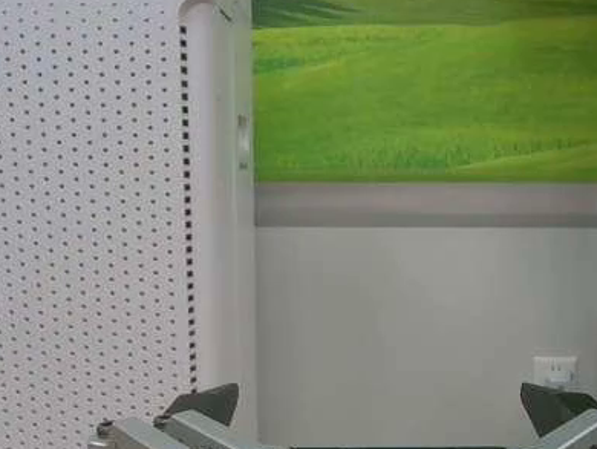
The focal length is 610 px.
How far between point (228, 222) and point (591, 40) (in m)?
0.773

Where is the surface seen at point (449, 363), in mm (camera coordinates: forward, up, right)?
(1177, -280, 302)

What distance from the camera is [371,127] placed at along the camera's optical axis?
3.749ft

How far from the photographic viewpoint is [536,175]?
3.671 ft

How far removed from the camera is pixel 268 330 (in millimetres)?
1209

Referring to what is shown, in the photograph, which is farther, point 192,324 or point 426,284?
point 426,284

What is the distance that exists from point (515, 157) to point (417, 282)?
11.94 inches

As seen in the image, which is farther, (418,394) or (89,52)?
(418,394)

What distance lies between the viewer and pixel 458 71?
111.5 centimetres

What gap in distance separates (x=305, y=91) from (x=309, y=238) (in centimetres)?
27.8

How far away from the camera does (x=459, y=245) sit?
1.149 metres

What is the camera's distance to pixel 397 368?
1.189m

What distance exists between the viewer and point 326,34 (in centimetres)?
113.4

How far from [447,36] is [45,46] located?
710 mm

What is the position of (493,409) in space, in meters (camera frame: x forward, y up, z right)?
(1.177, -0.376, 0.395)

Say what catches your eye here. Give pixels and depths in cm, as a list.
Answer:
- white appliance (28,264): 71.4 cm

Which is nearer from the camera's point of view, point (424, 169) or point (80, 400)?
point (80, 400)

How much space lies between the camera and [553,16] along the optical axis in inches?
42.75
